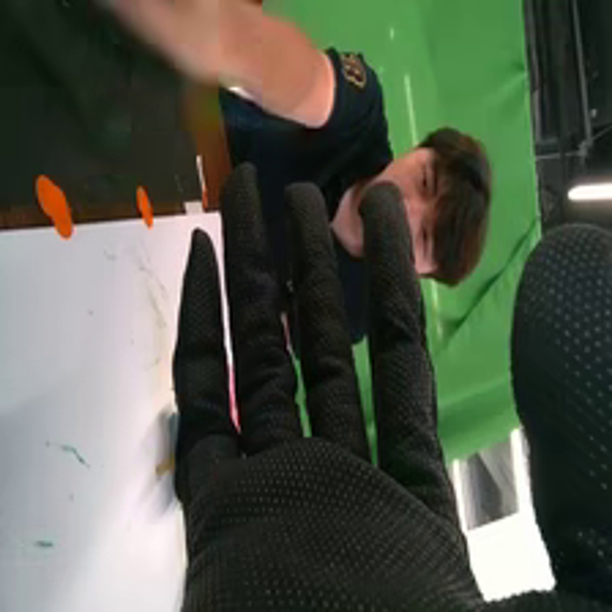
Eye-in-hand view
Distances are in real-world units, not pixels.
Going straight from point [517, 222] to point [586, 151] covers 5.0 feet.
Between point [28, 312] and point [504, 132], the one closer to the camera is point [28, 312].
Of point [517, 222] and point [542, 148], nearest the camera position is point [517, 222].
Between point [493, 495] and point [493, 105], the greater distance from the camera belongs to point [493, 495].
